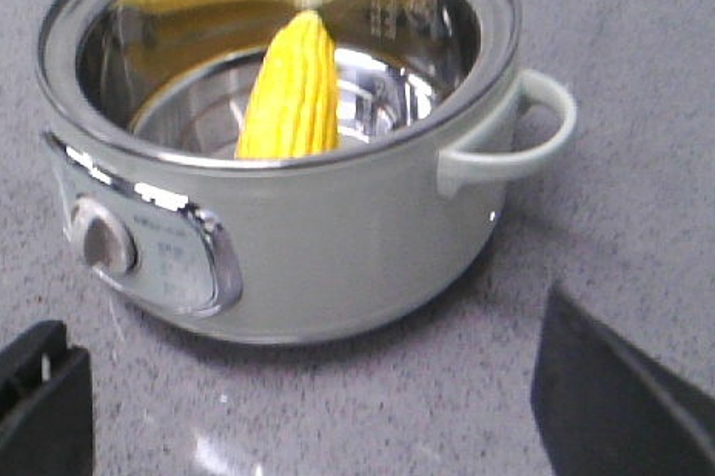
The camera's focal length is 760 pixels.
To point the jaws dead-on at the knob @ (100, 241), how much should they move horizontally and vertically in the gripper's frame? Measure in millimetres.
The in-plane displacement from the gripper axis to the knob @ (100, 241) amounts to 90 mm left and 80 mm down.

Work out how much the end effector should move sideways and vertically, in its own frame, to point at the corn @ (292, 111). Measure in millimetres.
Move the gripper 5 mm left and 40 mm down.

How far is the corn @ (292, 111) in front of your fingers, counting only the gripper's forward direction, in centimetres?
Approx. 27.0 cm.

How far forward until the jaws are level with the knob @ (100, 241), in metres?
Around 0.205 m to go.

